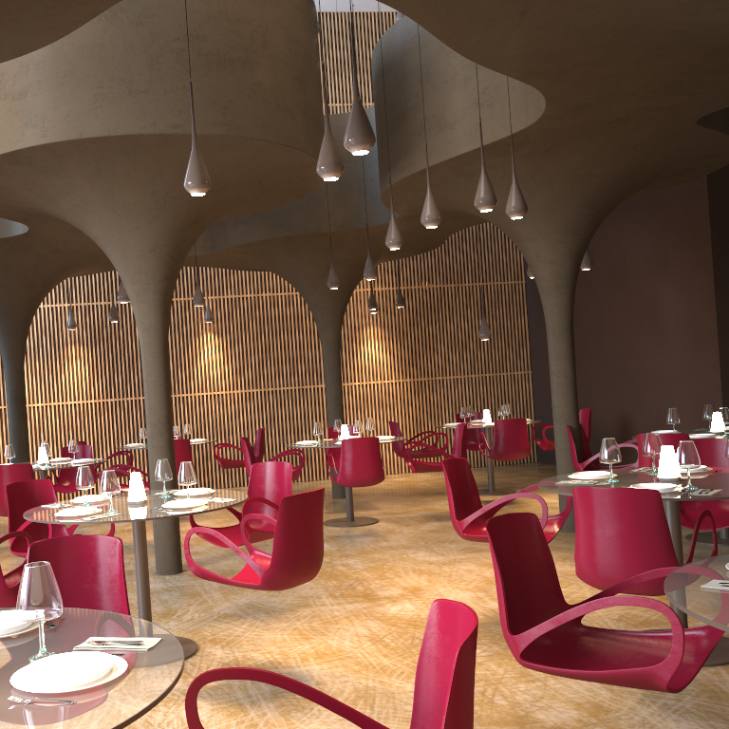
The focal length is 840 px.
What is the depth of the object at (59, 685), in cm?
242.5
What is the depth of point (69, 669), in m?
2.410
